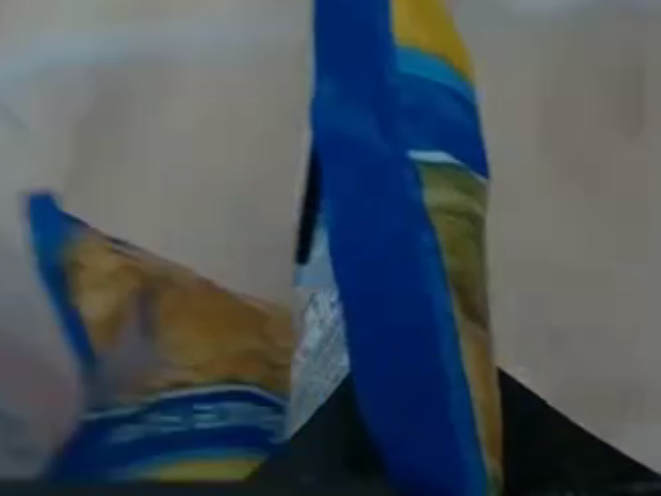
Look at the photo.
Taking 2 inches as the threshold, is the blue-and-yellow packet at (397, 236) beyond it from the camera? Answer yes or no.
yes
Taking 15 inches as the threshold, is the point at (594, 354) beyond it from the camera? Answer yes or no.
no
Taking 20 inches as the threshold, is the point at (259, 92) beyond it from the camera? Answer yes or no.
no
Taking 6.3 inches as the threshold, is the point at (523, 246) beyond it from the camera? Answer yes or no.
yes
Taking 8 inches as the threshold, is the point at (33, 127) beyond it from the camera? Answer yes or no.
yes
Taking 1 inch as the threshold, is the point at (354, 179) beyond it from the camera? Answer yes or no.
yes
